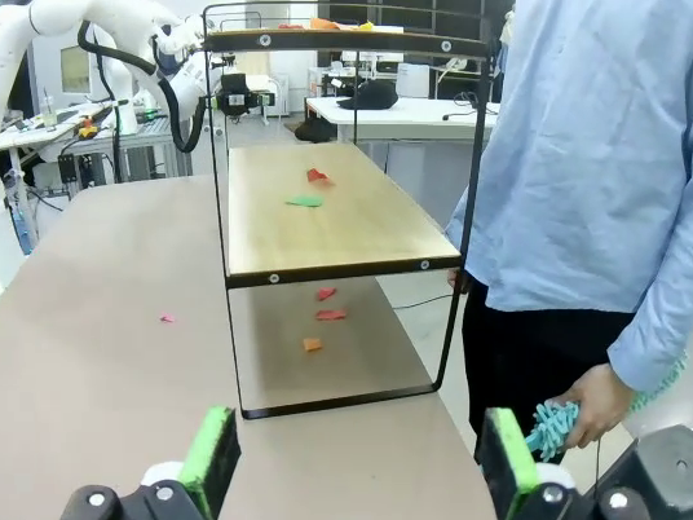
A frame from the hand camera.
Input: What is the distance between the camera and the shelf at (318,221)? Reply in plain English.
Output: Roughly 0.414 metres from the viewpoint.
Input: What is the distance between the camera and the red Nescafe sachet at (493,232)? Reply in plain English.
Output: I don't see the red Nescafe sachet anywhere in the frame.
